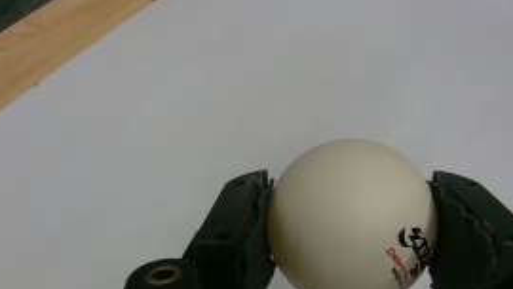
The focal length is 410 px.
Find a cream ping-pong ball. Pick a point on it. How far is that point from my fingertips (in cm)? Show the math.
Where the fingertips would meet: pixel (346, 219), depth ~ 11.4 cm
Cream ping-pong ball: pixel (346, 242), depth ~ 8.1 cm
Forward = object depth - fingertip depth = 8.1 - 11.4 = -3.3 cm
Right of the fingertips ~ -0.3 cm
Down from the fingertips ~ 0.2 cm
Straight-line distance = sqrt(forward**2 + right**2 + down**2) = sqrt((-3.3)**2 + (-0.3)**2 + 0.2**2) = 3.3 cm
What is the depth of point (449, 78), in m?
0.312
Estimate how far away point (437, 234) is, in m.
0.092
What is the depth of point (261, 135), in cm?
28.5
